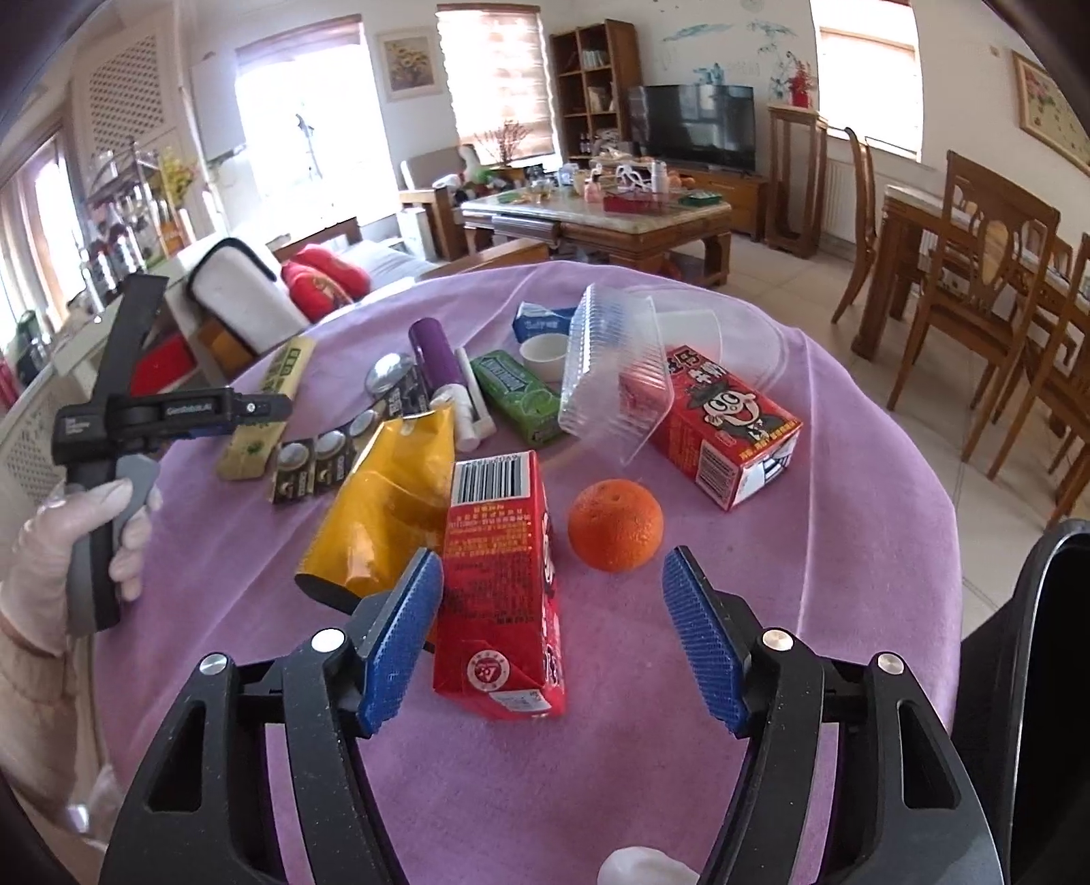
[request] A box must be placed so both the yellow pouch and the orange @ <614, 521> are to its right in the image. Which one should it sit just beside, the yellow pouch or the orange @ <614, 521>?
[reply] The yellow pouch
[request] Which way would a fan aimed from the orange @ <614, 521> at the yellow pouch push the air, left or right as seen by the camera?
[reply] Left
